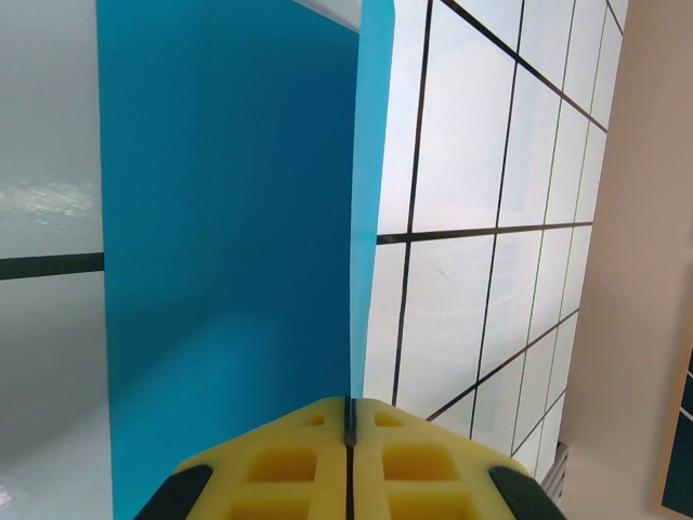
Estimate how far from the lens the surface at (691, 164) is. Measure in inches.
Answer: The surface at (691, 164) sits about 18.3 inches away.
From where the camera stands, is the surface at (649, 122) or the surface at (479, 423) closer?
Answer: Should be the surface at (479, 423).
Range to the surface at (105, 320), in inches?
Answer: 3.7 inches.
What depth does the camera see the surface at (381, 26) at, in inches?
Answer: Roughly 5.9 inches from the viewpoint.
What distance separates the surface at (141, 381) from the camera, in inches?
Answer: Roughly 4.0 inches.
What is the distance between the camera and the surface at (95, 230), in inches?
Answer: Depth: 3.5 inches.
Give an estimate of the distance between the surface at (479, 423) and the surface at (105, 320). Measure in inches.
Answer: ~10.4 inches
